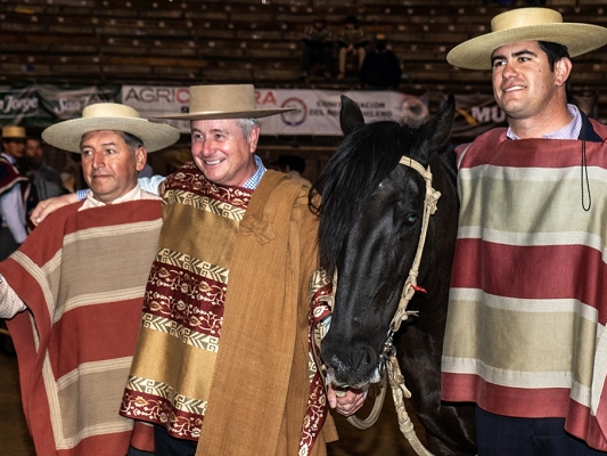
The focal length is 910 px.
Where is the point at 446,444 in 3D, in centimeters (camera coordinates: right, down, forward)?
(54, 81, 340)

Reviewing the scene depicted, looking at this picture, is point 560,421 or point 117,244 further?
point 117,244

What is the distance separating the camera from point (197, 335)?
3.11 meters

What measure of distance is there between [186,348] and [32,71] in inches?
676

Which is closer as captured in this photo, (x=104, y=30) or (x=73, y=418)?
(x=73, y=418)

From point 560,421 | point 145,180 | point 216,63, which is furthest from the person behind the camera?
point 216,63

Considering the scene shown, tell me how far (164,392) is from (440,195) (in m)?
1.18

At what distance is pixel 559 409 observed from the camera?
2575mm

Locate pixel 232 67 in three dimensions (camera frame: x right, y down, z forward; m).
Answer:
(-1.47, -3.33, 19.00)

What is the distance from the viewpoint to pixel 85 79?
18.9 meters

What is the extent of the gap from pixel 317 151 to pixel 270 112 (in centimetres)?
1357

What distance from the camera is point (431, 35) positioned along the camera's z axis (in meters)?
20.0

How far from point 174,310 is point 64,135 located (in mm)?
1001

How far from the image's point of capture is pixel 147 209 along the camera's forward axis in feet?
11.4

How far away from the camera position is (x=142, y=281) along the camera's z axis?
135 inches

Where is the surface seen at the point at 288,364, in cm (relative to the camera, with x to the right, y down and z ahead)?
(-5, 46, 305)

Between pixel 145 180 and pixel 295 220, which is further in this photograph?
pixel 145 180

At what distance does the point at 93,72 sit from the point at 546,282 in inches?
696

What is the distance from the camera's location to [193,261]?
3144mm

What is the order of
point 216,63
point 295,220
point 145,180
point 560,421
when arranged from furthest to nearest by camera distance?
point 216,63
point 145,180
point 295,220
point 560,421

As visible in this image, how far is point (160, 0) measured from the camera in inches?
795

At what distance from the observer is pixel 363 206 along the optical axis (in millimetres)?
2729

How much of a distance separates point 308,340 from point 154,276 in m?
0.59
